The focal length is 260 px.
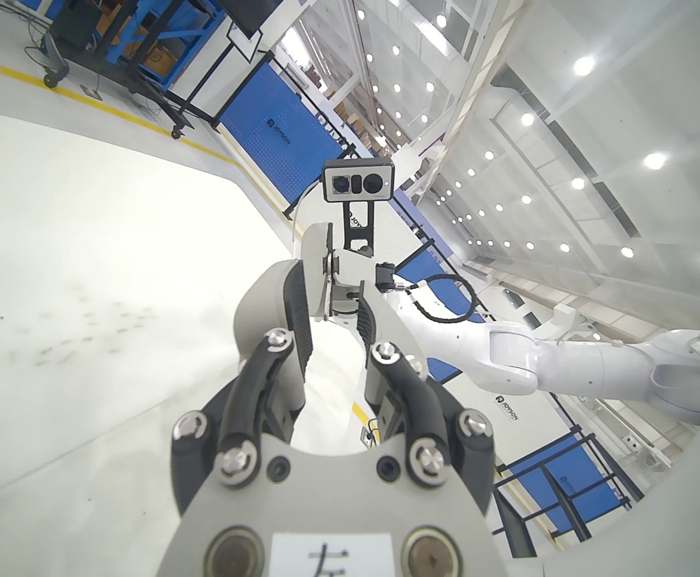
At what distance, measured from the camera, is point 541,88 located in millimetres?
3310

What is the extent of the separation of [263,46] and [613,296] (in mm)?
6710

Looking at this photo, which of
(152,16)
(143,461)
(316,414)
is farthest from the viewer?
(152,16)

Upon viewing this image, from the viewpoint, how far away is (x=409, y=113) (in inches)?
235.47

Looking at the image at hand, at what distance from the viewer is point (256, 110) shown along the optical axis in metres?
3.131

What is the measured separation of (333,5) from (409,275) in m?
5.504

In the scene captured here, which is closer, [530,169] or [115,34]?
[115,34]

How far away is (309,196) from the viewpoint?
129.50 inches

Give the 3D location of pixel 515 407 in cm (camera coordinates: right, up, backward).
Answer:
(235.1, -157.9, -337.7)

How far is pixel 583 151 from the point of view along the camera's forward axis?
10.909ft

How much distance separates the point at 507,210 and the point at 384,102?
3.831 m

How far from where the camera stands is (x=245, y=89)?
10.151 feet

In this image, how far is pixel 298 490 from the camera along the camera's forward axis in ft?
0.179

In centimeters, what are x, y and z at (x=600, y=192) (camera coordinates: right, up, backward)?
(387.6, 143.7, -361.7)

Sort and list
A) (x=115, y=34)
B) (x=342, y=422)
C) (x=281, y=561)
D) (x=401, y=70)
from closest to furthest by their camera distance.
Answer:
1. (x=281, y=561)
2. (x=342, y=422)
3. (x=115, y=34)
4. (x=401, y=70)

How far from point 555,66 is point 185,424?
4819mm

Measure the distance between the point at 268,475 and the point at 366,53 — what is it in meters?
7.484

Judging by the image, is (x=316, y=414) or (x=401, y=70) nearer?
(x=316, y=414)

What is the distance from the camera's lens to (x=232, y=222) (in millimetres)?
552

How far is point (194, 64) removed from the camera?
8.232 feet

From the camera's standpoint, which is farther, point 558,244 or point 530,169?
point 558,244

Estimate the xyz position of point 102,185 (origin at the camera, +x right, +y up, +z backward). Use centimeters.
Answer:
(-30.4, 13.3, -31.6)

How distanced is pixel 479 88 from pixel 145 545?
5812mm
